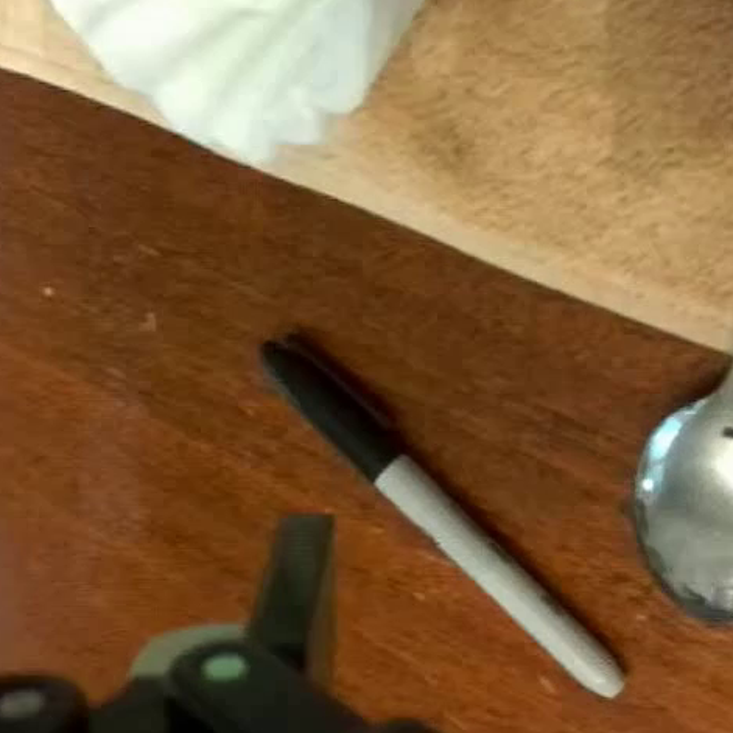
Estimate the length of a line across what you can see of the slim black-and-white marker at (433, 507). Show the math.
Real size ≈ 13.6 cm
Endpoints: (269, 343), (618, 692)
Size in the image = √((618 − 269)² + (692 − 343)²) = 494 px
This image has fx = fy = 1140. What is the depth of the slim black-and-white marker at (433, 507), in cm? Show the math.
Distance = focal length × real size / size in the image = 1140 × 13.6 / 494 = 31.4 cm
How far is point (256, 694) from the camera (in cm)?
11.0
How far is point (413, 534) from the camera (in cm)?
32.9
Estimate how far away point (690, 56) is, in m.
0.240
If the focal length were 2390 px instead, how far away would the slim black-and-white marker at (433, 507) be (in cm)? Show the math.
Distance = focal length × real size / size in the image = 2390 × 13.6 / 494 = 65.8 cm
